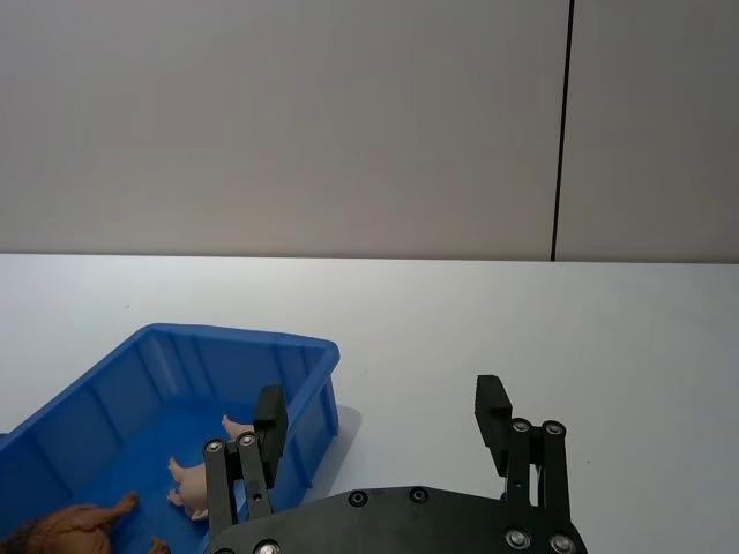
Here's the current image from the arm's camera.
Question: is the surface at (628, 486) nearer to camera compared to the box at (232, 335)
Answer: Yes.

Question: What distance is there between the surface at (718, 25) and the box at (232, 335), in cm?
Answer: About 48.9cm.

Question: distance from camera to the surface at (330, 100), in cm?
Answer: Its depth is about 52.2cm.

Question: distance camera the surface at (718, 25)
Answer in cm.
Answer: Close to 39.3cm.

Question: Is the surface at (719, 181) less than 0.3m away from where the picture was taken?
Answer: No.

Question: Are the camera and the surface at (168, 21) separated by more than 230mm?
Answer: Yes.

